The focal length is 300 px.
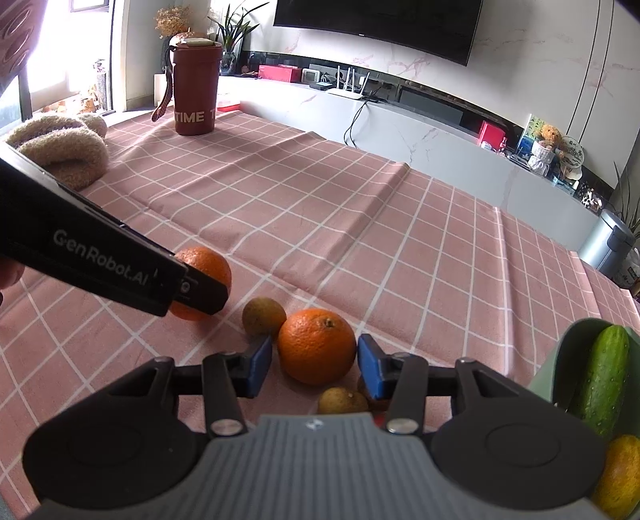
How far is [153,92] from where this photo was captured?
2044 mm

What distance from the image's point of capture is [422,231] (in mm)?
311

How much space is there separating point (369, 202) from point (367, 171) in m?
0.10

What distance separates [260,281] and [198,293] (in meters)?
0.09

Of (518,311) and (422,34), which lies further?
(422,34)

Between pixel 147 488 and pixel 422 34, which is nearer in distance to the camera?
pixel 147 488

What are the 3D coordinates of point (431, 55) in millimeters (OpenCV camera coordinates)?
(653, -1210, 1284)

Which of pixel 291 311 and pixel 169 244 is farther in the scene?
pixel 169 244

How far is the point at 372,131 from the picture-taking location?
4.909ft

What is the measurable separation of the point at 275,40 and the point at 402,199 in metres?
1.97

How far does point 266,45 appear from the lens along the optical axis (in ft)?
5.39

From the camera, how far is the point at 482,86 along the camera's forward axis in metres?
1.26

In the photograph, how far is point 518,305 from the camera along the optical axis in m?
0.25

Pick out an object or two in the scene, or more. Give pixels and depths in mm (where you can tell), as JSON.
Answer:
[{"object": "orange", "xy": [316, 346], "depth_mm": 135}, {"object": "fuzzy cloth", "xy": [60, 144]}]

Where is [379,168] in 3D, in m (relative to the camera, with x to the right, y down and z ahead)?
(0.094, -0.151, 0.425)

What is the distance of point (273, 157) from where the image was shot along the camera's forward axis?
39.0 cm

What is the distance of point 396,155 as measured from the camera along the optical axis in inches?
59.55

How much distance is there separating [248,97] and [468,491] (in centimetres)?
205.4
